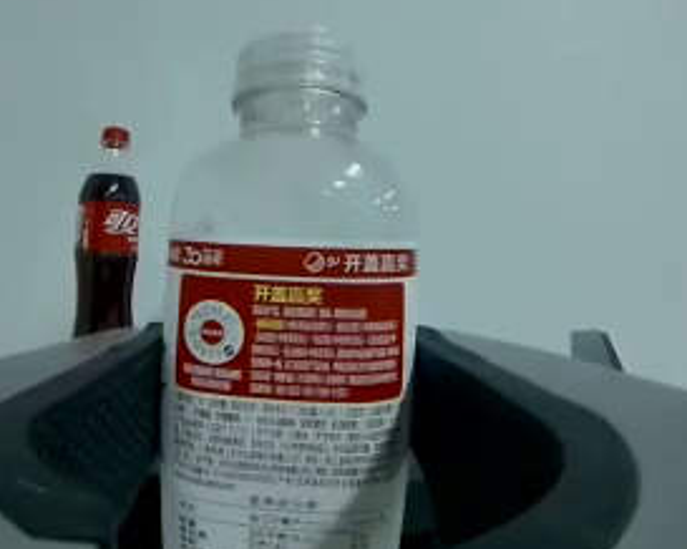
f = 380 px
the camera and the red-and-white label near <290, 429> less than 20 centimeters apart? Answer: yes
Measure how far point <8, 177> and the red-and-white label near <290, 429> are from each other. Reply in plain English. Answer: Just about 71.6 centimeters.
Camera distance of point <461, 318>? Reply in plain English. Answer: Maybe 63.4 centimeters.
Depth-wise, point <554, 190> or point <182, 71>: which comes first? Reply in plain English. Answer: Point <182, 71> sits closer.
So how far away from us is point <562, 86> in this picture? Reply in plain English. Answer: Point <562, 86> sits about 65.9 centimeters away.
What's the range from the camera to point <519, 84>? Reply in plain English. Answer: 64.3 centimeters.
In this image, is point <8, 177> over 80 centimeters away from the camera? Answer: no
